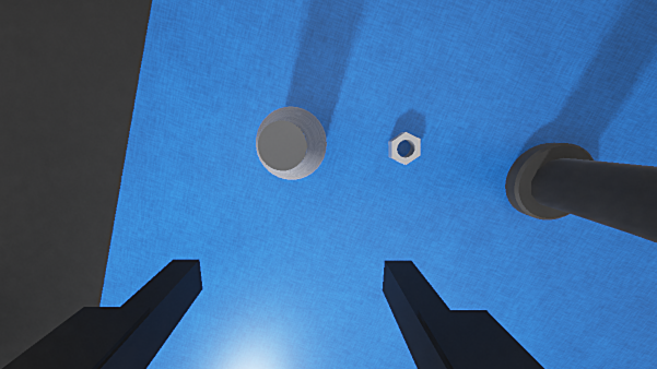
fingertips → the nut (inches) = 10
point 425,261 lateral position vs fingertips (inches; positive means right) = 6
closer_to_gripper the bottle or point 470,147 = bottle
